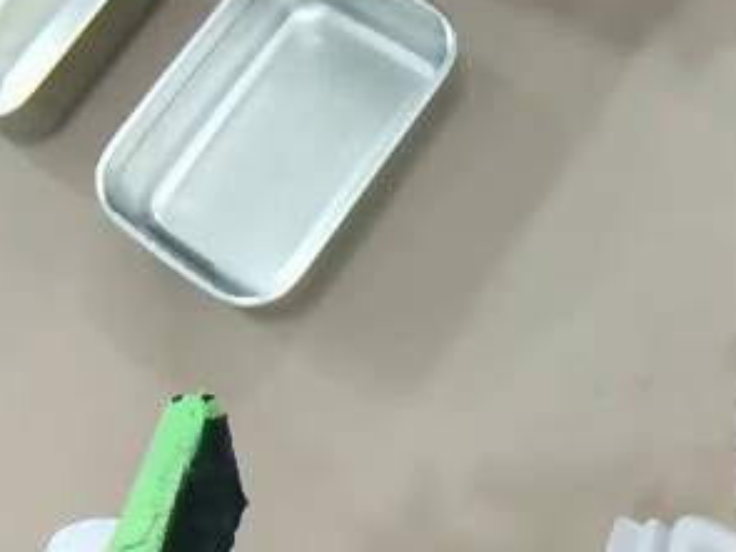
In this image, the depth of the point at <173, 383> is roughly 0.486 m.
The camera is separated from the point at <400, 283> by 0.480 m.
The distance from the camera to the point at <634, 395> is 0.447 m.
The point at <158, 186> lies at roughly 0.512 m from the camera.
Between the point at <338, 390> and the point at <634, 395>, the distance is 0.153 m.
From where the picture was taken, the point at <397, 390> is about 0.467 m away.
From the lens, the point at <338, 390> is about 0.472 m away.
